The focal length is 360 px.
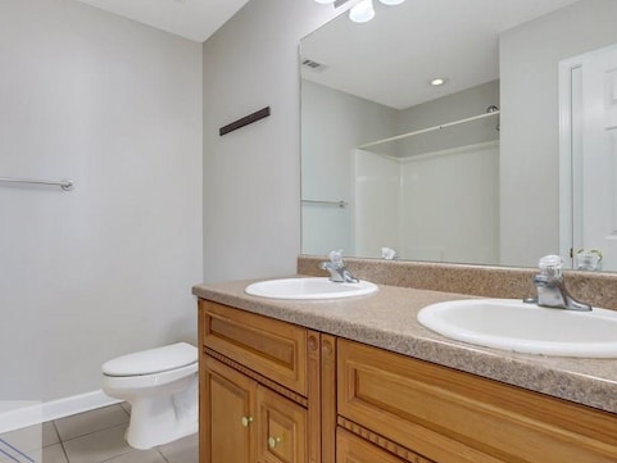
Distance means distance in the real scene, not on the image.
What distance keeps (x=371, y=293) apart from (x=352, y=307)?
231 mm

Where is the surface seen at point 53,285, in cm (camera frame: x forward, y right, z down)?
(208, -137, 30)

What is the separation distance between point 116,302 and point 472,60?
2232 millimetres

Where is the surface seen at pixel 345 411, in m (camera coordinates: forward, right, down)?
(0.78, 0.08, 0.40)

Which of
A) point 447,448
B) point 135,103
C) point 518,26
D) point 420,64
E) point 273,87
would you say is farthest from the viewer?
point 135,103

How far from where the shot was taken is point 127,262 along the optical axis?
7.56 ft

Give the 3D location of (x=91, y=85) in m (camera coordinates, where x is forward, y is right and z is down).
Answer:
(2.21, -1.22, -0.83)

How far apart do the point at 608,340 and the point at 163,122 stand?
2513 millimetres

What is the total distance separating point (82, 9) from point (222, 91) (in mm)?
832

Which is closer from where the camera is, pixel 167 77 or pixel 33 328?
pixel 33 328

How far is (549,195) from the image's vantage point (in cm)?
99

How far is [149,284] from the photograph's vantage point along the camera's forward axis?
7.82 ft

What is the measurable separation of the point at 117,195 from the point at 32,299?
70 cm

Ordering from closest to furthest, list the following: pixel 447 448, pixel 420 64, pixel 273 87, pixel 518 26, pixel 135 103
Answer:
pixel 447 448 → pixel 518 26 → pixel 420 64 → pixel 273 87 → pixel 135 103

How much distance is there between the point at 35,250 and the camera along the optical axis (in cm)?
203

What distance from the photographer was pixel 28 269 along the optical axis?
2.02 metres

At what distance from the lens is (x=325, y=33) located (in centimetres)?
165

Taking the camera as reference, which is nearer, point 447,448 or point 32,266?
point 447,448

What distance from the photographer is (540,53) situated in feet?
3.33

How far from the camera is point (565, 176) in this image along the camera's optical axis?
951mm

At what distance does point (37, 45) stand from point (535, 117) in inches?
95.0

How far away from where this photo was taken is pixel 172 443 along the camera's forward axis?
1.79 metres
